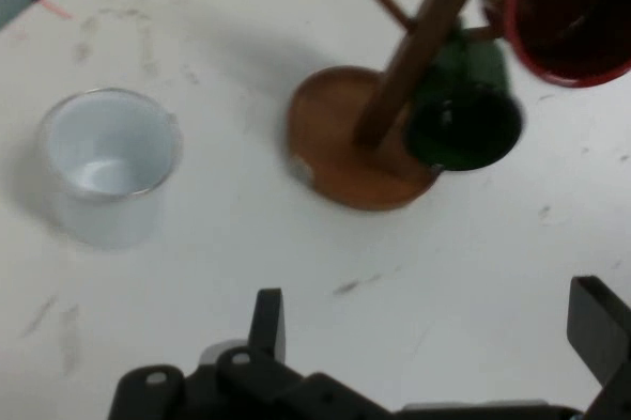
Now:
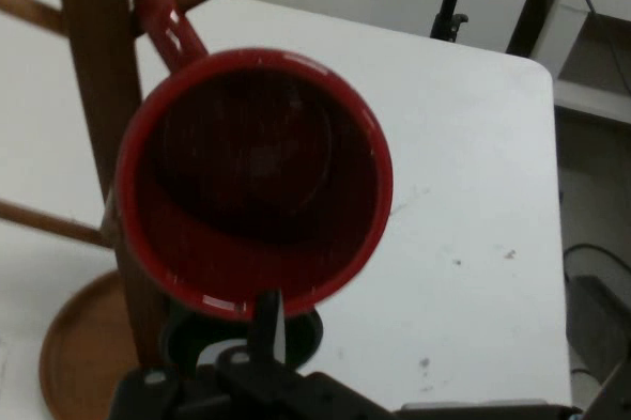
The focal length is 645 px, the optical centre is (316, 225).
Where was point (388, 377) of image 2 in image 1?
[519, 209]
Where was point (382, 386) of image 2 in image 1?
[514, 213]
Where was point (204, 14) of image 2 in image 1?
out of view
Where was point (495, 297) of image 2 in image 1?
[608, 183]
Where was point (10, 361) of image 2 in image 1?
[256, 107]
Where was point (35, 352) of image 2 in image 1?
[273, 107]
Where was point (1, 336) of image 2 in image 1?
[250, 87]
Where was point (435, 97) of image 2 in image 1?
hidden
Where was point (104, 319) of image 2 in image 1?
[328, 99]
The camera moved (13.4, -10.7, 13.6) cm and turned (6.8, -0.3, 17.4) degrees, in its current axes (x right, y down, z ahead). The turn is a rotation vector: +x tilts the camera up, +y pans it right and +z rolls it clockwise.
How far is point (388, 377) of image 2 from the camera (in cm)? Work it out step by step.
Same point in image 1: (519, 209)
Lens distortion: small
Corrected for the turn = (519, 209) rotated by (-6.8, 0.3, -17.4) degrees = (520, 224)
Disparity in y = 224 - 377 = -153 px
Pixels from centre = 224 - 225 = -1 px
Depth = (focal length × move down - pixels from centre × move ahead) / disparity = (645 × (-10.7) - (-1) × 13.6) / (-153) = (-6901.5 - (-13.6)) / (-153) = -6887.9 / (-153) = 45.0 cm
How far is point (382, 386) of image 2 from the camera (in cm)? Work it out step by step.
Same point in image 1: (514, 213)
Lens distortion: small
Corrected for the turn = (514, 213) rotated by (-6.8, 0.3, -17.4) degrees = (516, 229)
Disparity in y = 229 - 386 = -157 px
Pixels from centre = 229 - 225 = 4 px
Depth = (focal length × move down - pixels from centre × move ahead) / disparity = (645 × (-10.7) - 4 × 13.6) / (-157) = (-6901.5 - 54.4) / (-157) = -6955.9 / (-157) = 44.3 cm
